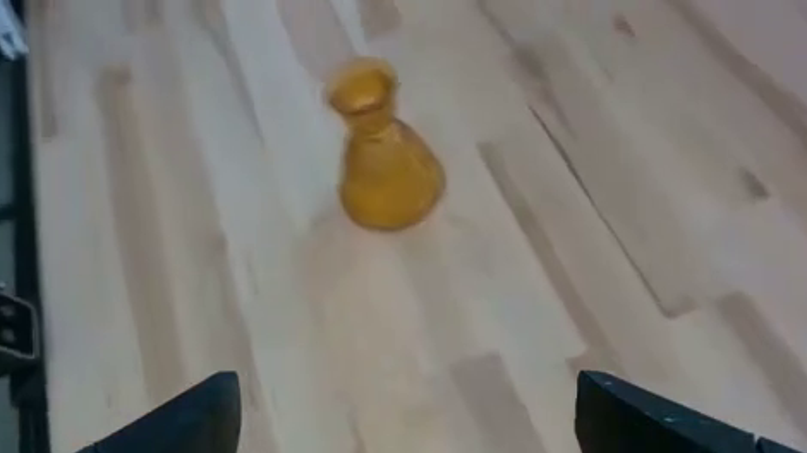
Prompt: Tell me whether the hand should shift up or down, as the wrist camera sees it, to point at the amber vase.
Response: Should be up.

